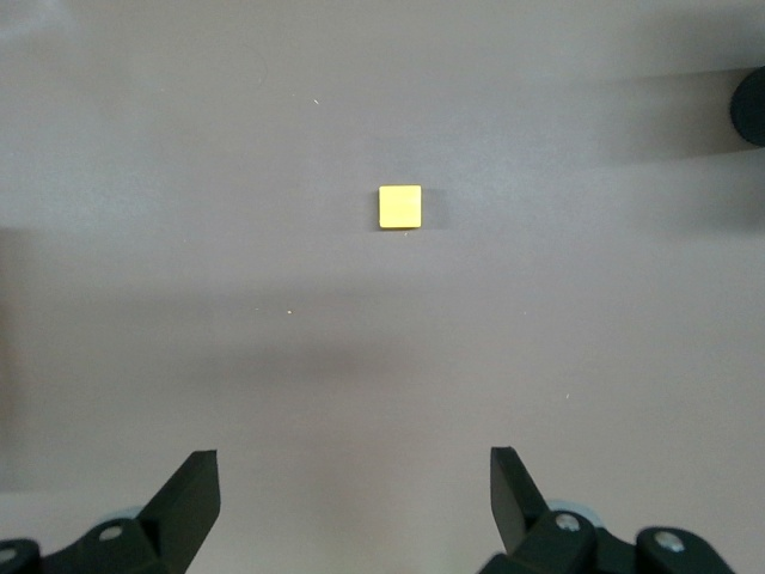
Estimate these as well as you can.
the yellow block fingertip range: 0.421 metres.
